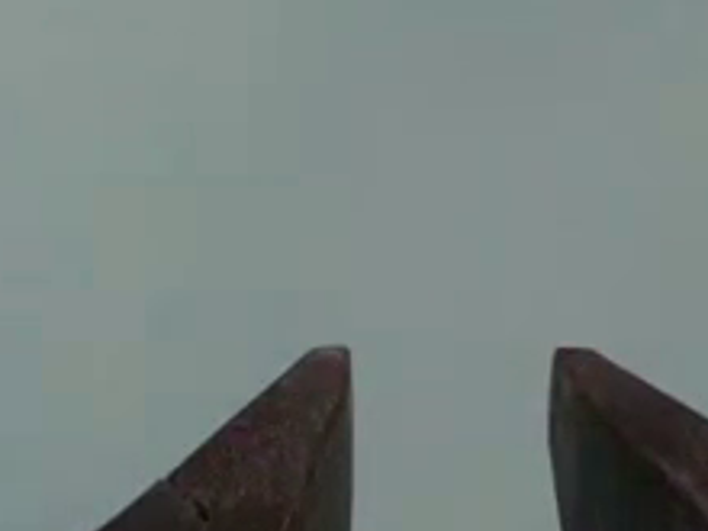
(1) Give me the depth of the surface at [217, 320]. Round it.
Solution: about 35 cm
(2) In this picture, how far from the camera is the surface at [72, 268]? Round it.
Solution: about 35 cm
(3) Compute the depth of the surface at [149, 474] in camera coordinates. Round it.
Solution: about 33 cm
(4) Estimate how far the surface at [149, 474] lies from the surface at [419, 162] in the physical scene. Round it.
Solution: about 14 cm
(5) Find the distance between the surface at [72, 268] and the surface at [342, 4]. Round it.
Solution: about 14 cm
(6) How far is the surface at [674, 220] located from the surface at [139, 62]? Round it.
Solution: about 20 cm
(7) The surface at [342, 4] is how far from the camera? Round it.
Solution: about 39 cm
